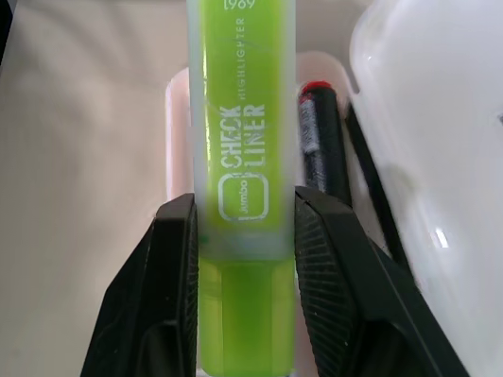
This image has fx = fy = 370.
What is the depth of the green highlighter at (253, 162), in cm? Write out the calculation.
Physical size ≈ 2.3 cm
Edge pixels: (194, 162), (293, 162)
Apparent size = 293 - 194 = 99 px
Distance = focal length × physical size / apparent size = 370 × 2.3 / 99 = 8.6 cm
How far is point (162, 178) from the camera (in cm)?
16.3
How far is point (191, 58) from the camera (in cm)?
8.8
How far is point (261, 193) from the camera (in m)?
0.09
